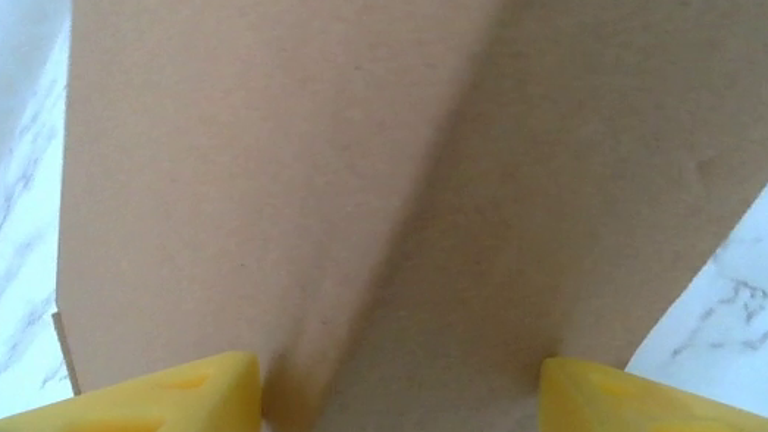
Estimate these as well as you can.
<question>Does pointing the jaws straight at the cardboard seen at (x=523, y=75) require an upward or a downward shift in the gripper camera image?</question>
<answer>Up.</answer>
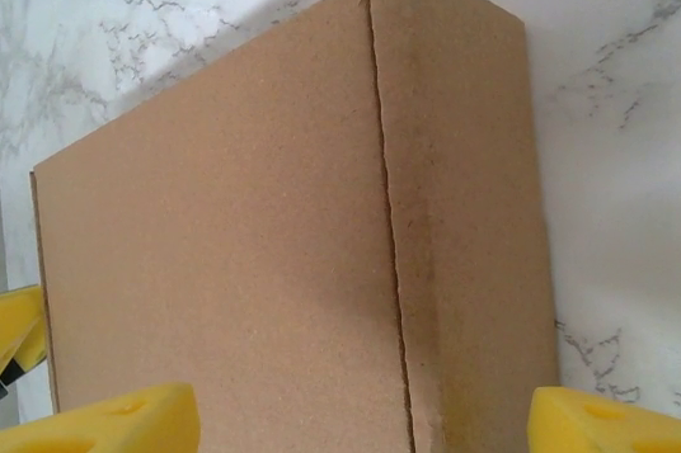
<question>Does pointing the jaws straight at the cardboard seen at (x=303, y=236) require an upward or a downward shift in the gripper camera image?</question>
<answer>Up.</answer>
